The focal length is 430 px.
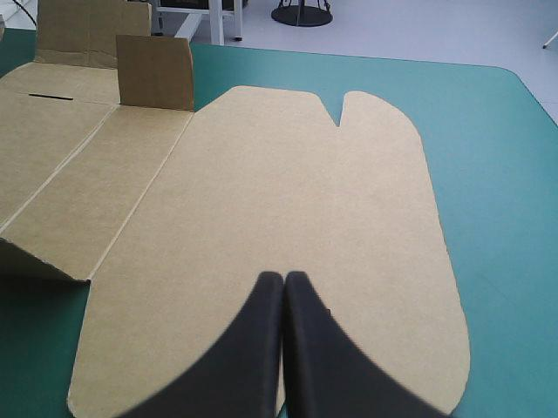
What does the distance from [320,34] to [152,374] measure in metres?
3.03

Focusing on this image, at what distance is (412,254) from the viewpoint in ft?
1.22

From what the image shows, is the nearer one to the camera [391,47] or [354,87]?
[354,87]

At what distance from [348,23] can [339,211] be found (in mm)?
3128

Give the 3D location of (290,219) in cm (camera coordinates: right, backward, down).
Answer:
(1.2, -39.7, 2.8)

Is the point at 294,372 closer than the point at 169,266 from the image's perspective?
Yes

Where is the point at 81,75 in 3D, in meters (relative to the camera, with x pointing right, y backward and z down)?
(-0.269, -0.594, -0.155)

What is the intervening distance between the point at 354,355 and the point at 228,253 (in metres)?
0.28

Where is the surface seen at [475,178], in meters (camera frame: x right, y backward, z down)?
(0.211, -0.464, -0.010)

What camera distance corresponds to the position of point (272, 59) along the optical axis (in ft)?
2.24

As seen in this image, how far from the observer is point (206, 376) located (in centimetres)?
7.0

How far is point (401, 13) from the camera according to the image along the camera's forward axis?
137.40 inches

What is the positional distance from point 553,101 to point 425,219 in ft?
8.09

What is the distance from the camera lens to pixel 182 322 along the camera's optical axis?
30.4cm

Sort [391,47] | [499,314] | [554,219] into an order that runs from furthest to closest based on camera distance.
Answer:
[391,47], [554,219], [499,314]

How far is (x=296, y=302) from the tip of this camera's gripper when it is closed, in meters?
0.03

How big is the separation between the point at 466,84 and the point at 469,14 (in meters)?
3.44

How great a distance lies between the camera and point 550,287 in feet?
1.16

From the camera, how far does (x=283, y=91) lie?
59.8cm

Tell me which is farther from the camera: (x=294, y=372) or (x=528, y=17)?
(x=528, y=17)

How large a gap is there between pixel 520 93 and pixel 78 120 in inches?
23.81

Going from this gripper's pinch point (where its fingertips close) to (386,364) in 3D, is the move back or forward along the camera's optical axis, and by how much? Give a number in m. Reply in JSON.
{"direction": "forward", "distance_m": 0.168}

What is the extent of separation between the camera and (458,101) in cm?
60.6

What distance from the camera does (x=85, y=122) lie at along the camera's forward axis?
1.641 feet

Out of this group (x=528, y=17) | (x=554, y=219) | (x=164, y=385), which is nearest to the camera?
(x=164, y=385)

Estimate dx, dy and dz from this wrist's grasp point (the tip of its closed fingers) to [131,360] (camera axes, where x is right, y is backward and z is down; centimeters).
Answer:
(-9.6, -15.8, 7.9)

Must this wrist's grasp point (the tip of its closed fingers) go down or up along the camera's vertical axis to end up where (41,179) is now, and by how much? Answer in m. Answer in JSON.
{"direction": "up", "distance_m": 0.041}
